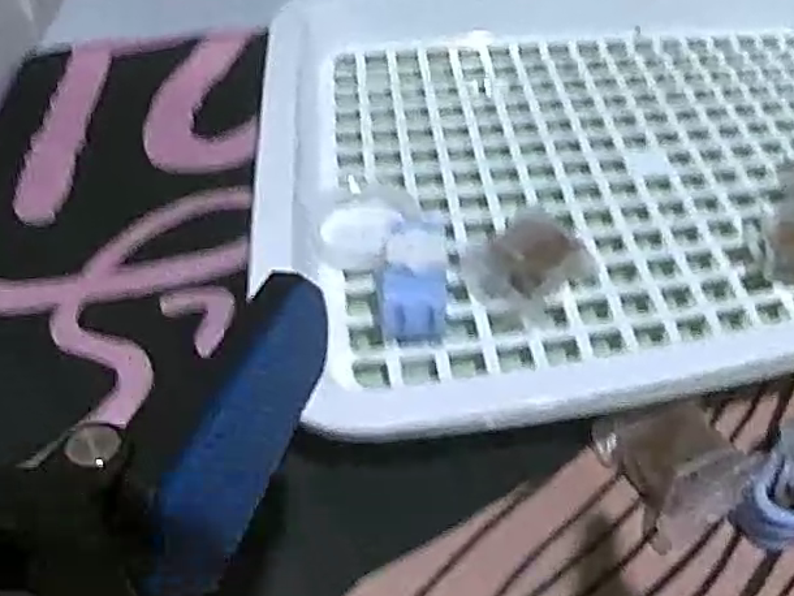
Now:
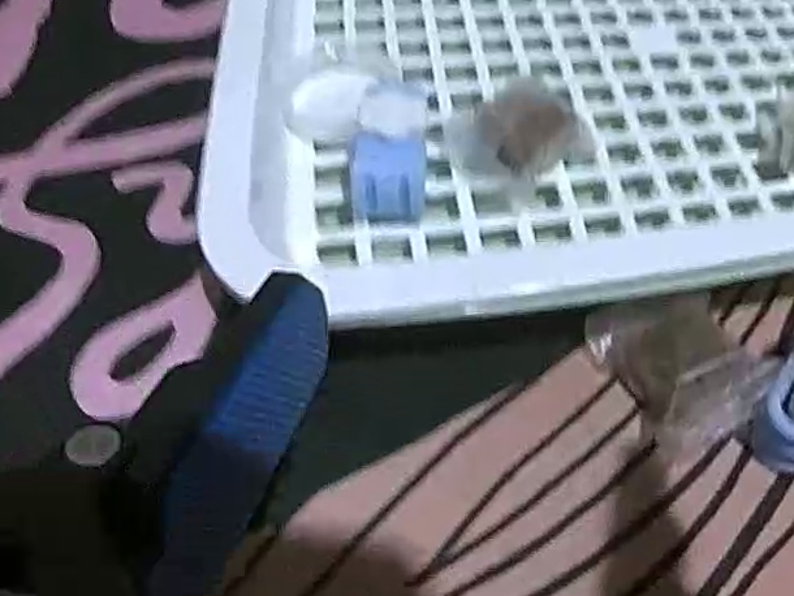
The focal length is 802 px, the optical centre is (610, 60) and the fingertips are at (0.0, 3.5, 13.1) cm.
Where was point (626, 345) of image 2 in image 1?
[629, 444]
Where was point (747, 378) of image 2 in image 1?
[736, 469]
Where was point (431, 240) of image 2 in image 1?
[454, 358]
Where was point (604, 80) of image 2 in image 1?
[603, 203]
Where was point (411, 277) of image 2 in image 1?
[438, 394]
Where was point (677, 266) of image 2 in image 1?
[673, 375]
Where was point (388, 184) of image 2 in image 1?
[414, 309]
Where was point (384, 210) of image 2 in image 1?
[411, 332]
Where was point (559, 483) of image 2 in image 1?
[571, 567]
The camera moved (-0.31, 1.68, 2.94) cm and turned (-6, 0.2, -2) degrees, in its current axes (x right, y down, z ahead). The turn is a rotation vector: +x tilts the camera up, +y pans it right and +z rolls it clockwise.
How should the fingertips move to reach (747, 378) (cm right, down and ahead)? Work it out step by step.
Match in image 1: (736, 469)
Lens distortion: too large to triangulate
Depth by eye ≈ 19.2 cm
Right of the camera ≈ 3.5 cm
Down from the camera ≈ 8.1 cm
Offset = (right, down, depth) - fingertips = (3.5, 8.1, 19.2) - (0.0, 3.5, 13.1) = (3.5, 4.6, 6.1) cm
Between the fingers? no
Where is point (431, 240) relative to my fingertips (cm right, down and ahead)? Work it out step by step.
Match in image 1: (454, 358)
Lens distortion: too large to triangulate
Depth by eye ≈ 22.1 cm
Right of the camera ≈ -5.1 cm
Down from the camera ≈ 5.1 cm
Offset = (right, down, depth) - fingertips = (-5.1, 5.1, 22.1) - (0.0, 3.5, 13.1) = (-5.1, 1.6, 9.0) cm
Between the fingers? no
